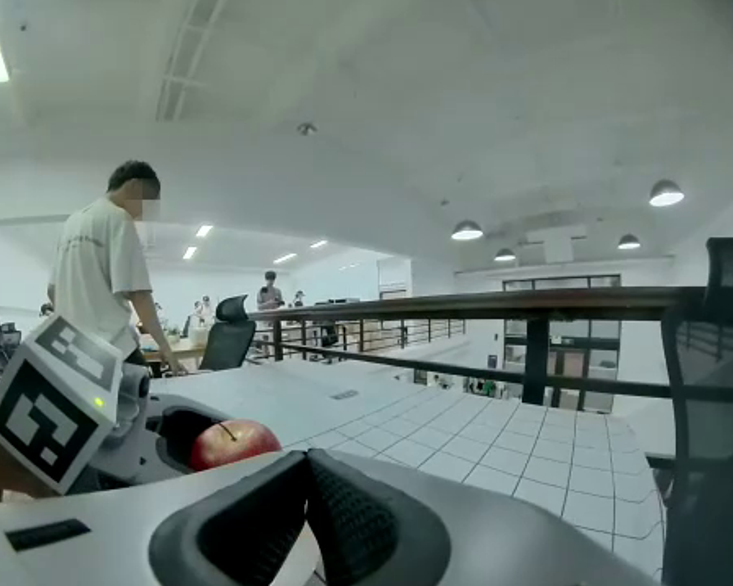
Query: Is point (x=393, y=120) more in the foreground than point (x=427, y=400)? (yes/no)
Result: no
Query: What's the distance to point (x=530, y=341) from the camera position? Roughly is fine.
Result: 0.6 m
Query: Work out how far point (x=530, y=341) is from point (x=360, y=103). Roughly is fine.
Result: 3.1 m
